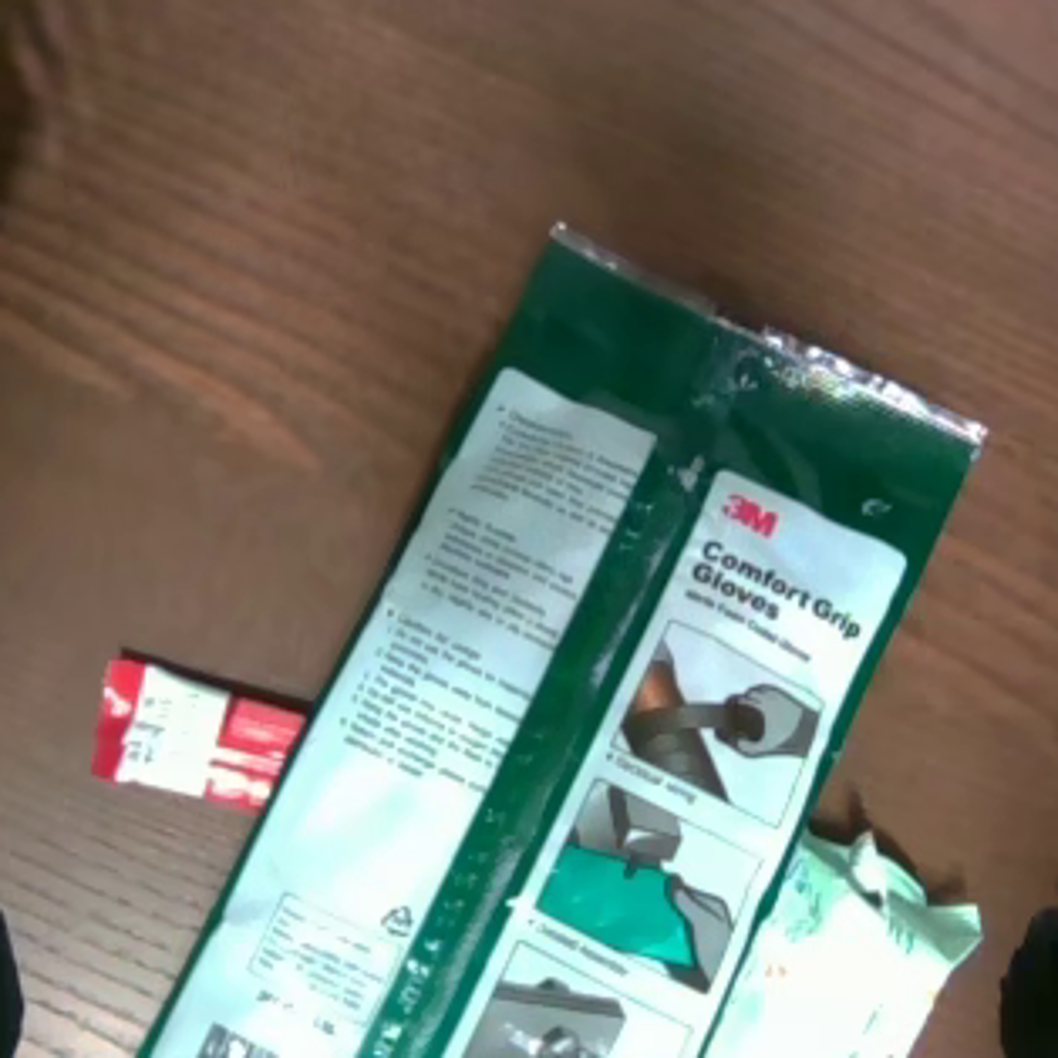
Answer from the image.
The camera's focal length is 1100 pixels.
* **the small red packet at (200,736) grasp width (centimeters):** 3.2
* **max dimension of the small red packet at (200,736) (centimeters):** 5.3
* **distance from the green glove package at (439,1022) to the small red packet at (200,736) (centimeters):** 10.0
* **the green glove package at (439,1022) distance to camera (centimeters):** 28.3
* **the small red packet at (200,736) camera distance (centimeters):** 30.4
